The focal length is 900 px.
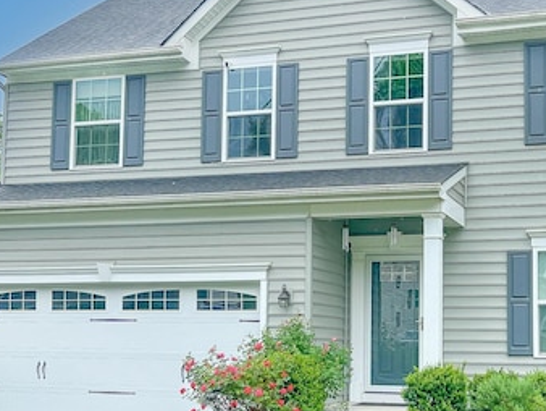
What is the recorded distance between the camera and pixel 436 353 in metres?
10.7

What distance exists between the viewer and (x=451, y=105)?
12.3 m

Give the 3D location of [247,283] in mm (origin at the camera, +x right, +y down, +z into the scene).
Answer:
(-330, 1044, 12039)

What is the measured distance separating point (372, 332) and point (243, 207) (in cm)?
263

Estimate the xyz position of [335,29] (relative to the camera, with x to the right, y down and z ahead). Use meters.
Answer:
(0.91, -2.54, 13.12)

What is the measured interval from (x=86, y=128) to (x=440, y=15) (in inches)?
229

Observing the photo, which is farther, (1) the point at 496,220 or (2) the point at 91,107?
(2) the point at 91,107

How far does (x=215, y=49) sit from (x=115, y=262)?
11.8ft

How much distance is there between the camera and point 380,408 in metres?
11.7

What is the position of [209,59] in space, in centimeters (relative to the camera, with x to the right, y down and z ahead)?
(-95, -221, 1383)

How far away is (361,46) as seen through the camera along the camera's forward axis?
13.0 m

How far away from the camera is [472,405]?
9803mm

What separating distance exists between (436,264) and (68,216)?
529cm

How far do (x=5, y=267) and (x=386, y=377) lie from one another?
5.70 m

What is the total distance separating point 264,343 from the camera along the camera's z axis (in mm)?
11037

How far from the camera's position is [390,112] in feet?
41.8

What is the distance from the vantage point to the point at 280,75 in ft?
43.8

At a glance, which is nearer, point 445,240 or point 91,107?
point 445,240

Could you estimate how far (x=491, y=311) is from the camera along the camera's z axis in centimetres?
1173

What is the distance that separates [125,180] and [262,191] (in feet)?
10.5

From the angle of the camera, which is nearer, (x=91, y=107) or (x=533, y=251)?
(x=533, y=251)
